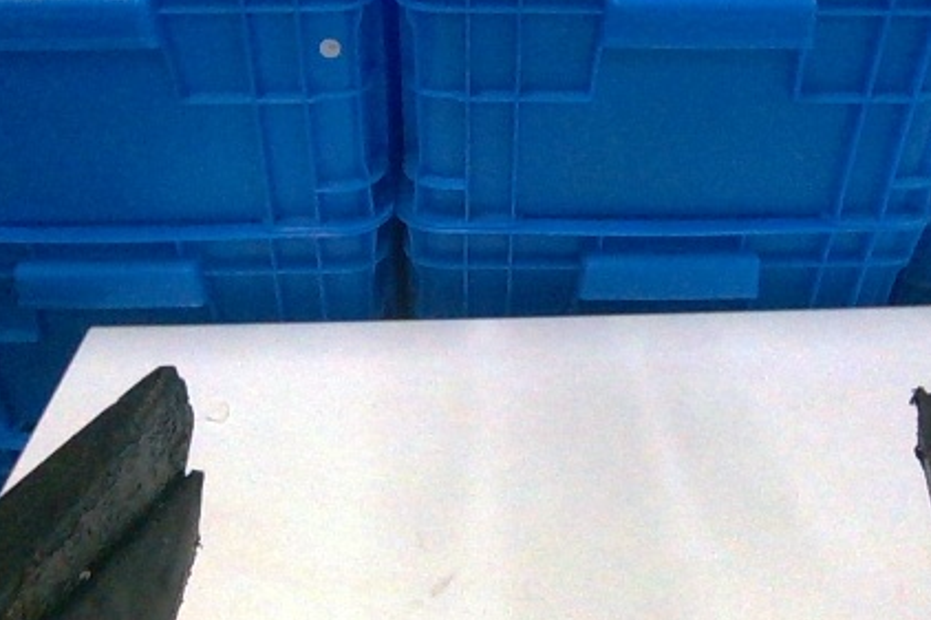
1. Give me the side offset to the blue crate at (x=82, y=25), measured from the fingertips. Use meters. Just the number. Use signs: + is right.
-0.196
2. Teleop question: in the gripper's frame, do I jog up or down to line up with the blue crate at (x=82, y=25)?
down
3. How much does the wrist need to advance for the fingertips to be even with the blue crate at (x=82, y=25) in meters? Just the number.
0.328
